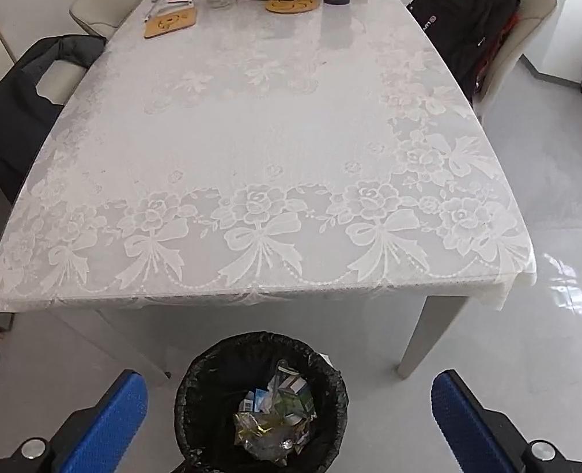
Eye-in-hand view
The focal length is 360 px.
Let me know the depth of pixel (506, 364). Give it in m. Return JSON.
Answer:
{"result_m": 0.979}
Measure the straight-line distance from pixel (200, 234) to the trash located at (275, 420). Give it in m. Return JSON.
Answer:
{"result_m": 0.416}
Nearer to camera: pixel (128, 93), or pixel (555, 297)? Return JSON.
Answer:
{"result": "pixel (128, 93)"}
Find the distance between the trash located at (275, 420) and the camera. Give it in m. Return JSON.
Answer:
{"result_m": 0.619}
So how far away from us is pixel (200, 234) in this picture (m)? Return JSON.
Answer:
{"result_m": 0.419}
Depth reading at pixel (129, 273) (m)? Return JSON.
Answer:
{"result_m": 0.399}
